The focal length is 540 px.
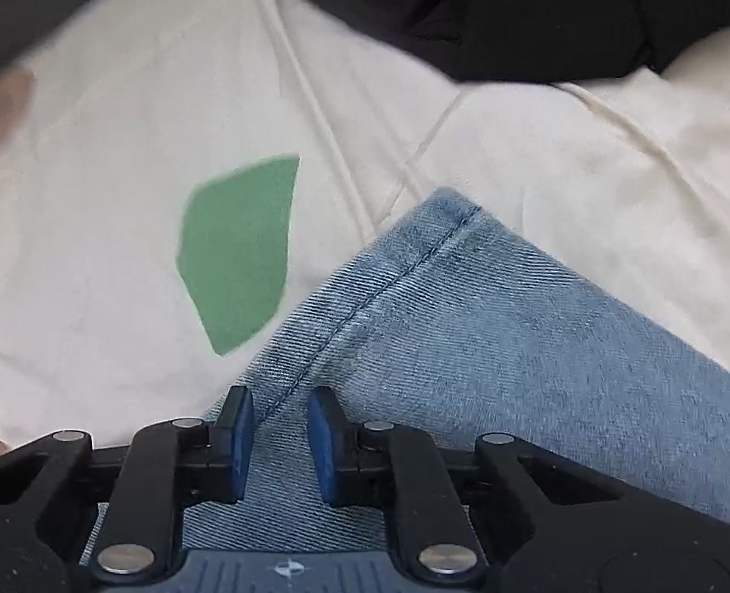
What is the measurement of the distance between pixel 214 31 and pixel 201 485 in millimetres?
251

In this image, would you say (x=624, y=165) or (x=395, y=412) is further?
(x=624, y=165)

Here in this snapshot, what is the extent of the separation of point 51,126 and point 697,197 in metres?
0.341

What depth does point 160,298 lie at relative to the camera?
0.687 feet

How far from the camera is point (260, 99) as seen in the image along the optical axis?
234 mm

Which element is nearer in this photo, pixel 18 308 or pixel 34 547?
pixel 34 547

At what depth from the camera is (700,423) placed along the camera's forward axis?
123 mm

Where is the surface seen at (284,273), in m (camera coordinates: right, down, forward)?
(-0.028, -0.008, 0.195)

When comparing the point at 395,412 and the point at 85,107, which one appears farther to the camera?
the point at 85,107

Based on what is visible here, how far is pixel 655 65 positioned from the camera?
7.70 inches

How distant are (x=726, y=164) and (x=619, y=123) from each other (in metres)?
0.052

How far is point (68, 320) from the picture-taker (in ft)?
0.729

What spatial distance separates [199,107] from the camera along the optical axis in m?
0.245

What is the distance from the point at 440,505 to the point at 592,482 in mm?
27

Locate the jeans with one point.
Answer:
(519,346)

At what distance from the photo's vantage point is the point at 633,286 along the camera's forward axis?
0.192 metres

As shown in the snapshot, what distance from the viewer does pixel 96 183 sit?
0.823 feet

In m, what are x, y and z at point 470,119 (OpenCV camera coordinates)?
(0.044, -0.071, 0.214)
